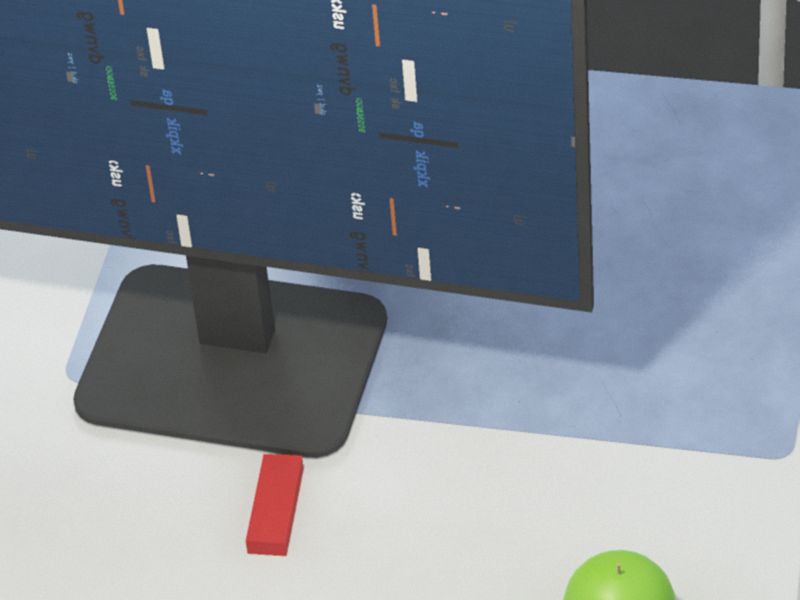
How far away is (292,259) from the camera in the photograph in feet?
7.746

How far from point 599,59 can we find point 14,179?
5.796 ft

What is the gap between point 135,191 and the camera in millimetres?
2350

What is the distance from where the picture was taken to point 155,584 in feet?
7.630

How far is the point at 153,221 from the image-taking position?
236.9cm

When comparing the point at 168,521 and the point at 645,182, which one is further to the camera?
the point at 645,182

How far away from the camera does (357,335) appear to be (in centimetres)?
247.1

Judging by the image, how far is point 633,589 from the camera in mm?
2204

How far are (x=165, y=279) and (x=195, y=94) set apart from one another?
30.1 cm

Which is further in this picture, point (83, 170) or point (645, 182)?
point (645, 182)

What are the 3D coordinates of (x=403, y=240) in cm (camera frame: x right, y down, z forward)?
(0.3, -4.4, 231.5)

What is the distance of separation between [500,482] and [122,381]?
0.311 metres

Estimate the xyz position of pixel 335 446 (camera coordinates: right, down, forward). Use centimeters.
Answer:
(-4.9, 11.1, 239.6)

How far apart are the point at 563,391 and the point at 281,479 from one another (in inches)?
9.18

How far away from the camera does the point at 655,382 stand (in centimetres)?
243.1

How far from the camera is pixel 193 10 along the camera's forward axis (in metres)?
2.198

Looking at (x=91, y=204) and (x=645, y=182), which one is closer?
(x=91, y=204)
